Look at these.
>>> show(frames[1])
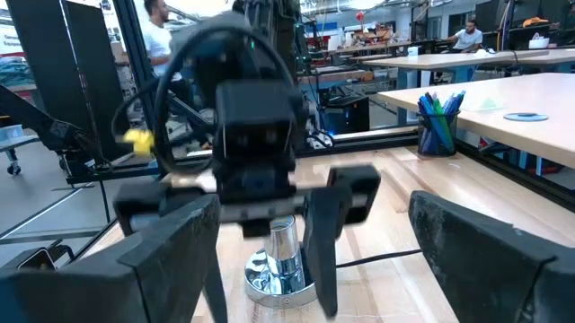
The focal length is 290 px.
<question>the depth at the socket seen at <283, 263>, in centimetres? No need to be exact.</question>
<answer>33</answer>
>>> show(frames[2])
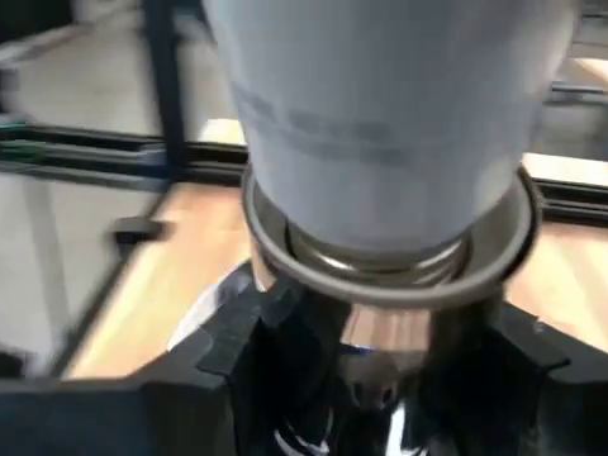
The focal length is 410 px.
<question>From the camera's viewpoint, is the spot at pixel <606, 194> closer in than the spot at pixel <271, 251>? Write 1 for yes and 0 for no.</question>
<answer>0</answer>
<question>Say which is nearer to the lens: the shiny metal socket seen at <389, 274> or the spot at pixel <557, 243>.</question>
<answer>shiny metal socket seen at <389, 274></answer>
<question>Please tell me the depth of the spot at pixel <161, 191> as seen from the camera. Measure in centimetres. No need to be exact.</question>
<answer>49</answer>
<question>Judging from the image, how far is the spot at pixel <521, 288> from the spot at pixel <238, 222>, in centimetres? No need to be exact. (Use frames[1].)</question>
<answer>18</answer>
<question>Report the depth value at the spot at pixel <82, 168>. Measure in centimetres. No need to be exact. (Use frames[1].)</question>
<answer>77</answer>
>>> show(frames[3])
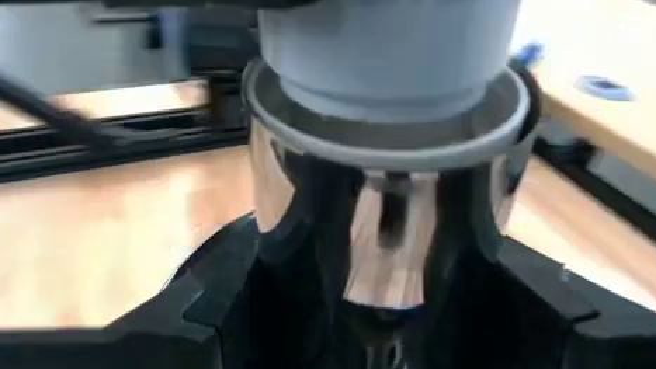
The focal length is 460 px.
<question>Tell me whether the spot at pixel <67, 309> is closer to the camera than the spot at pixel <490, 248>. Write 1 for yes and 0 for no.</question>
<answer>0</answer>
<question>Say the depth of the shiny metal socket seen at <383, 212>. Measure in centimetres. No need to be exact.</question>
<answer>6</answer>
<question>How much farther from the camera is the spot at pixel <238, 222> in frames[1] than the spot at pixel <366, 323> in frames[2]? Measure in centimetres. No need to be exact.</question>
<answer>15</answer>
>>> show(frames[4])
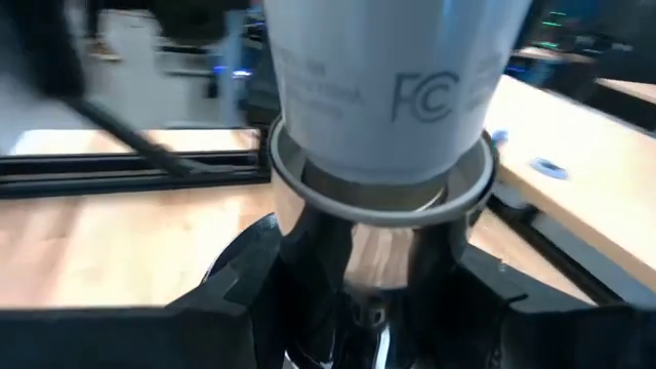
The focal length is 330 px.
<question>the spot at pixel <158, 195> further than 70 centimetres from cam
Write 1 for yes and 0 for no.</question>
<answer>0</answer>
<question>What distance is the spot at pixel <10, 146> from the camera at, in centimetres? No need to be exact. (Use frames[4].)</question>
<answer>46</answer>
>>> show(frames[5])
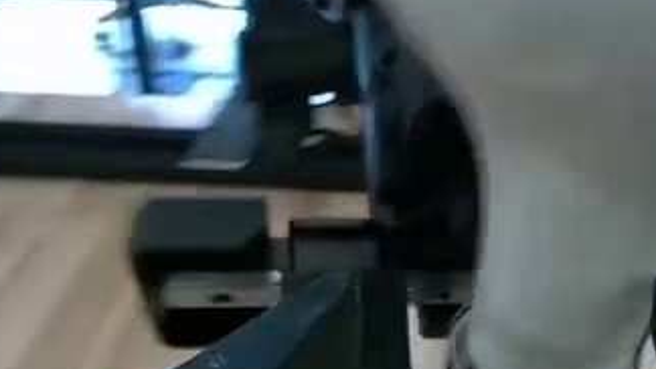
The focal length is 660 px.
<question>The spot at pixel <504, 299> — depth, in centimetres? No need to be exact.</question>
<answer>12</answer>
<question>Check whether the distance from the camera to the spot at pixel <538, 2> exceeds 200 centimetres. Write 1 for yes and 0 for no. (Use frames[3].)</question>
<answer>0</answer>
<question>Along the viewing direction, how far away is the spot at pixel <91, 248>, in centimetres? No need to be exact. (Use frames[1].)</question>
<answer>46</answer>
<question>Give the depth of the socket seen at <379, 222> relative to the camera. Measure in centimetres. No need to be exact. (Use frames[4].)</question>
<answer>6</answer>
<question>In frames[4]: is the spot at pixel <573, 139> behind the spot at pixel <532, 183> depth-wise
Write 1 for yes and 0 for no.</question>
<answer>1</answer>
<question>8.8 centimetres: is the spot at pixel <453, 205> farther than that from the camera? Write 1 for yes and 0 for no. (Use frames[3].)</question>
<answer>0</answer>
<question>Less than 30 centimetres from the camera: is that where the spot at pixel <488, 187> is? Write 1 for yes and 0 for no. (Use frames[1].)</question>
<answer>0</answer>
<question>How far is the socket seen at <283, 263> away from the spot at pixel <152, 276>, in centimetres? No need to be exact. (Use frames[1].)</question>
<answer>27</answer>
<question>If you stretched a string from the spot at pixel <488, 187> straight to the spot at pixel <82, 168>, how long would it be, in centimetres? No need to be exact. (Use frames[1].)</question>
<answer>93</answer>
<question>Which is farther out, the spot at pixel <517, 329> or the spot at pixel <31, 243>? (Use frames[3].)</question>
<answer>spot at pixel <31, 243></answer>
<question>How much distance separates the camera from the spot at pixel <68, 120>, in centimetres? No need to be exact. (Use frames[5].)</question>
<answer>72</answer>
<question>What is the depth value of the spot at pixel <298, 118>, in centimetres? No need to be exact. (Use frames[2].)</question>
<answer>5</answer>
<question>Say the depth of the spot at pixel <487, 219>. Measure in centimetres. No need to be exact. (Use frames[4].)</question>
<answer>56</answer>
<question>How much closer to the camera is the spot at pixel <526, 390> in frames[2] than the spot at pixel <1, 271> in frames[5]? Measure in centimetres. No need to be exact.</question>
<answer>46</answer>
